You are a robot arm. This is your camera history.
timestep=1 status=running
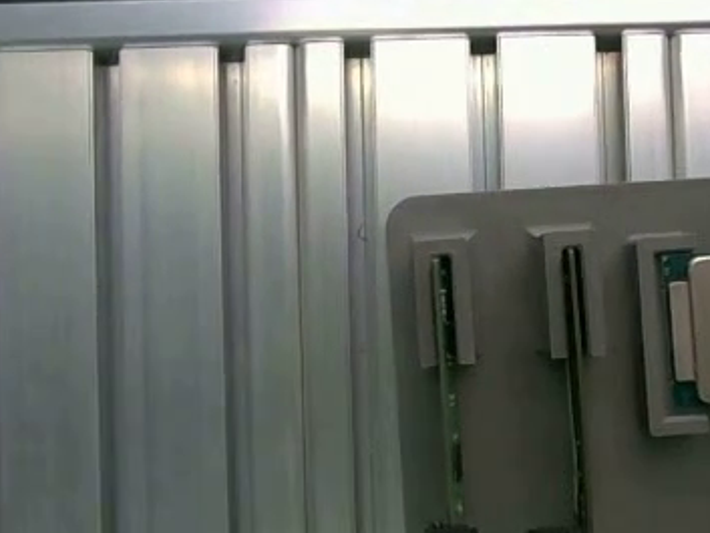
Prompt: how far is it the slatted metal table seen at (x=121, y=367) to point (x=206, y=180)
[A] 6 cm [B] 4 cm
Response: A

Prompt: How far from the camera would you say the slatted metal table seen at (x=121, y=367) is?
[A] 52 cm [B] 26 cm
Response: B

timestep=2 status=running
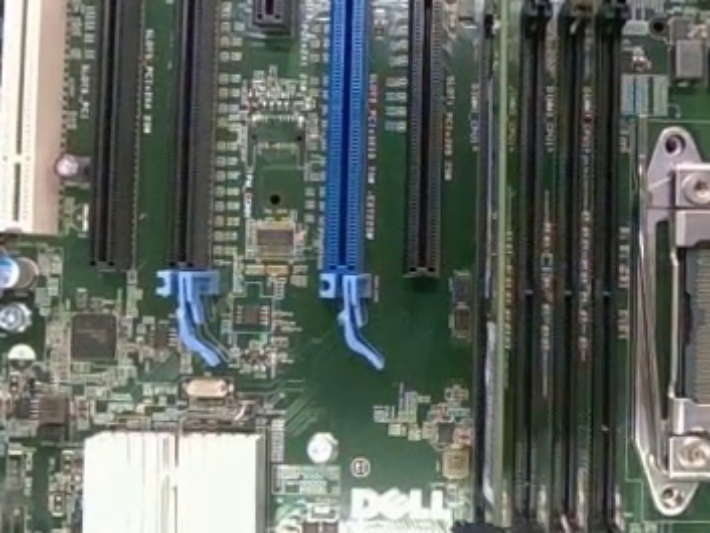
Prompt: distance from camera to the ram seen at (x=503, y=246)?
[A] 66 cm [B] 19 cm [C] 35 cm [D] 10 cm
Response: B

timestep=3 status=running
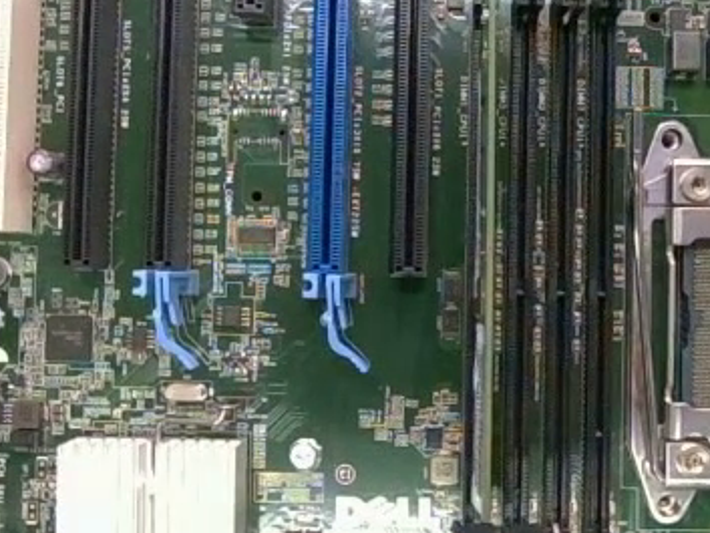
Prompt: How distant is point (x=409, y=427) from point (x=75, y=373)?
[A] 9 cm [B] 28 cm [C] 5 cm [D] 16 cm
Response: A

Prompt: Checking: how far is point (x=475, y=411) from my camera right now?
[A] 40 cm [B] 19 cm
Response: B

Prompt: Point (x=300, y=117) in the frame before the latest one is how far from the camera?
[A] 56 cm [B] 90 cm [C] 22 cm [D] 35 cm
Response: C

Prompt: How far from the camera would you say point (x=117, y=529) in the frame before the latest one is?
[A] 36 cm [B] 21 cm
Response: B

